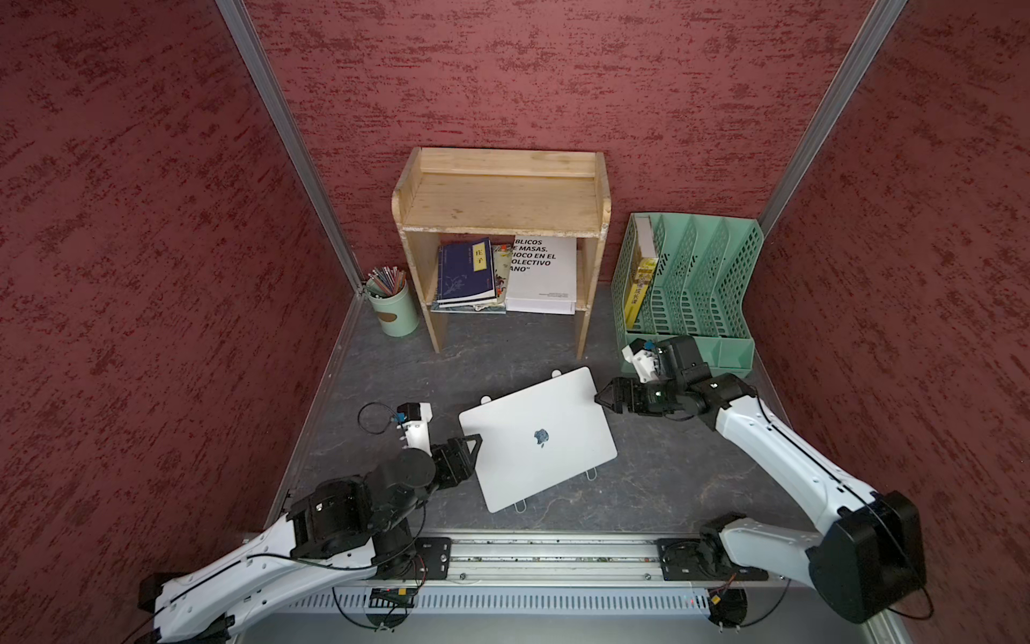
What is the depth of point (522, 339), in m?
1.103
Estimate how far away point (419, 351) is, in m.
1.072
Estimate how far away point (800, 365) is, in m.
0.961
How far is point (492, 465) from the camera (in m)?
0.773
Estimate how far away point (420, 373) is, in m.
1.025
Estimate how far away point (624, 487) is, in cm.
85.0
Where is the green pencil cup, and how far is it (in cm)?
(402, 320), 106.7 cm
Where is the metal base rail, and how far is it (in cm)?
(430, 573), 73.5 cm
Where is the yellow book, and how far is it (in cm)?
(633, 313), 106.5 cm
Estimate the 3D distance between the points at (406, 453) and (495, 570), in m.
0.395
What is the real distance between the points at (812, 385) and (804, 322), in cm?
15.2
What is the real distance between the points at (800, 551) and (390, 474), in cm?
52.7
